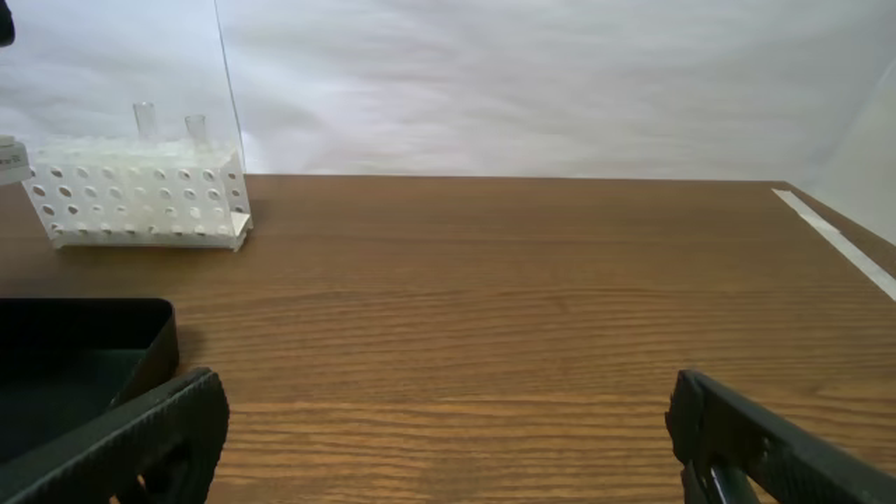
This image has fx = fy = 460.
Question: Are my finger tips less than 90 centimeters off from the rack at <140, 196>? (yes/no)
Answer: Yes.

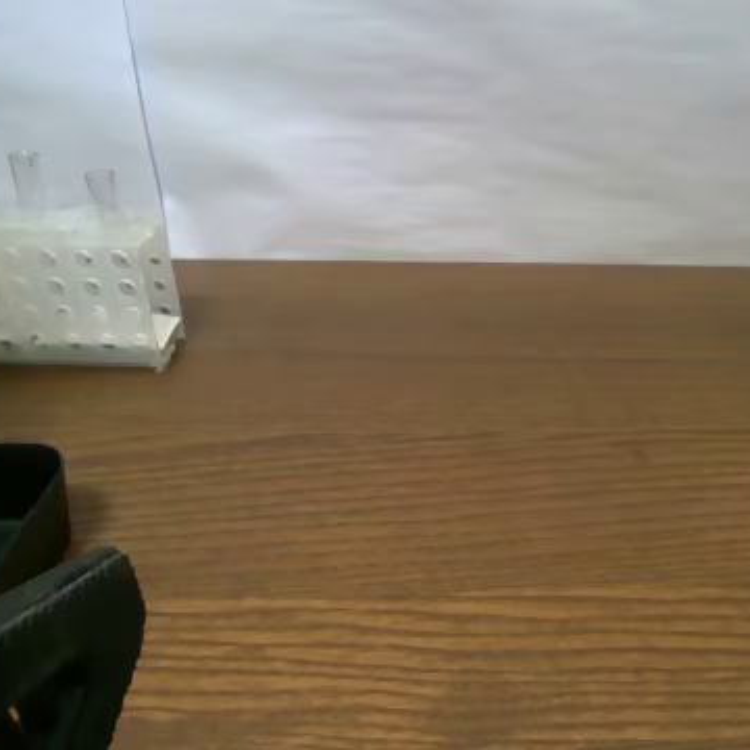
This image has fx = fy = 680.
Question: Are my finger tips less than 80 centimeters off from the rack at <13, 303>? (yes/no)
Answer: Yes.

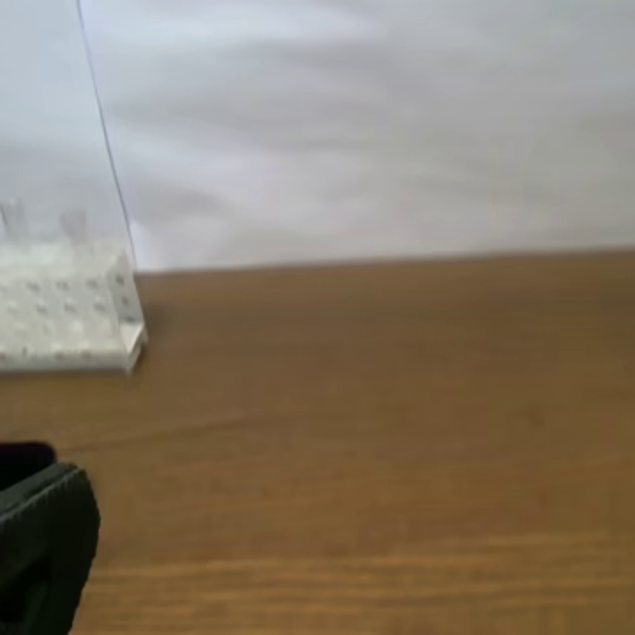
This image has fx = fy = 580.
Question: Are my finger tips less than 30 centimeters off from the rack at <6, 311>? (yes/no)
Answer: No.

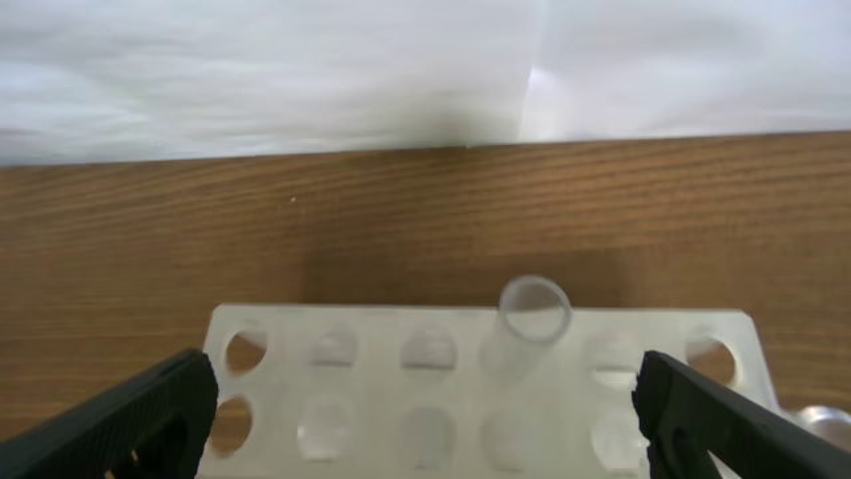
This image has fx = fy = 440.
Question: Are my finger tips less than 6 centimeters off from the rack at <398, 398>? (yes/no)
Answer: Yes.

